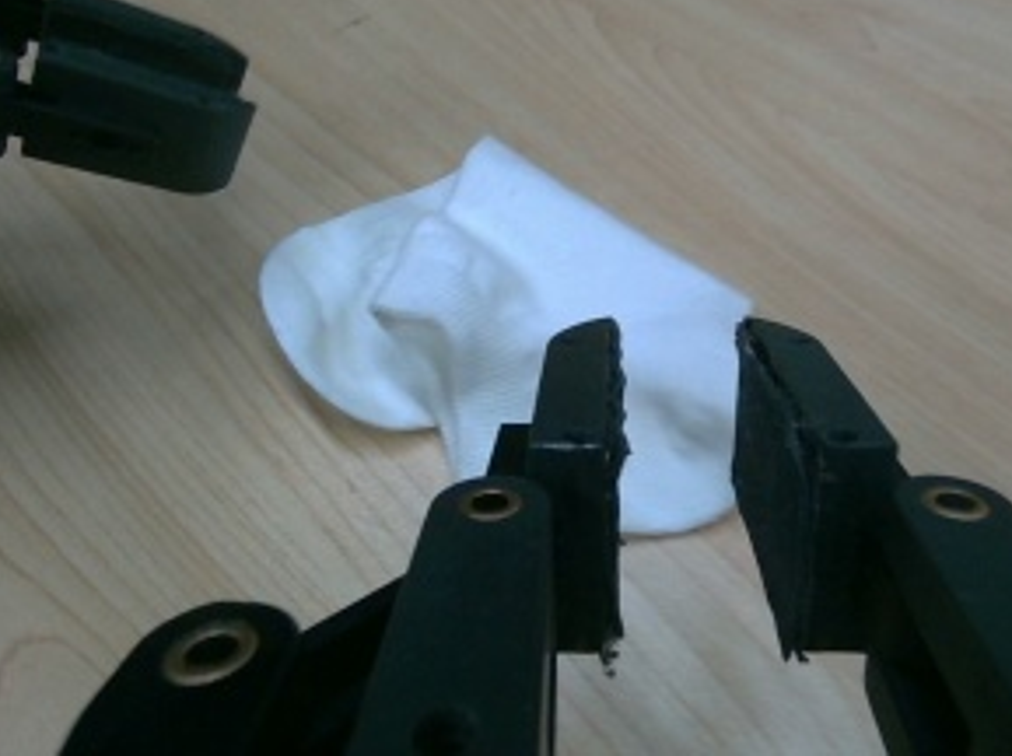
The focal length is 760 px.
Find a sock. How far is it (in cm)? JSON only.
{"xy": [421, 292], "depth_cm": 15.8}
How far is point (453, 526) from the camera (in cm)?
6.7
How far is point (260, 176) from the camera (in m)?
0.227
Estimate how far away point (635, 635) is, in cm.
14.5
